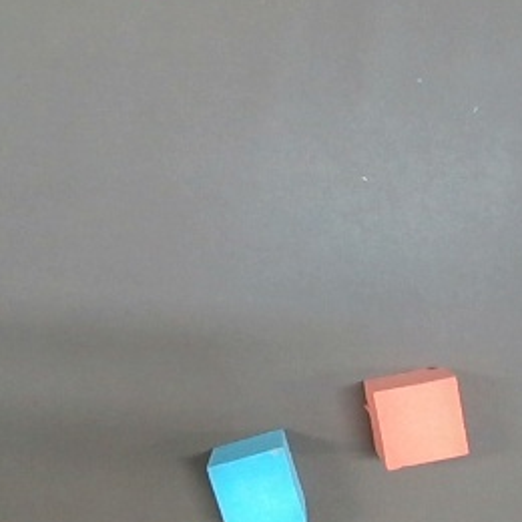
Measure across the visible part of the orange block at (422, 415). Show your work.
Physical size: about 6.5 cm
Edge pixels: (371, 425), (460, 409)
Size in pixels = sqrt((460 - 371)^2 + (425 - 409)^2) = 90 px
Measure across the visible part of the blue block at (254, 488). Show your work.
Physical size: about 6.0 cm
Edge pixels: (217, 499), (296, 476)
Size in pixels = sqrt((296 - 217)^2 + (499 - 476)^2) = 82 px
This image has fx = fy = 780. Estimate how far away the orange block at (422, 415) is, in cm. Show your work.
Depth = focal length * physical size / size in pixels = 780 * 6.5 / 90 = 56.3 cm
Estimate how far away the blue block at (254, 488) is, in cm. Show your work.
Depth = focal length * physical size / size in pixels = 780 * 6.0 / 82 = 57.1 cm
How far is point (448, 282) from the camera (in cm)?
61.5
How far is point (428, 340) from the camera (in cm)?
61.8
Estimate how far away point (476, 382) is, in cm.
62.1
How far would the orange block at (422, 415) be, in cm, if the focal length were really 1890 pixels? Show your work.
Depth = focal length * physical size / size in pixels = 1890 * 6.5 / 90 = 136.5 cm
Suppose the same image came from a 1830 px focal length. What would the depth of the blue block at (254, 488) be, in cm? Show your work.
Depth = focal length * physical size / size in pixels = 1830 * 6.0 / 82 = 133.9 cm
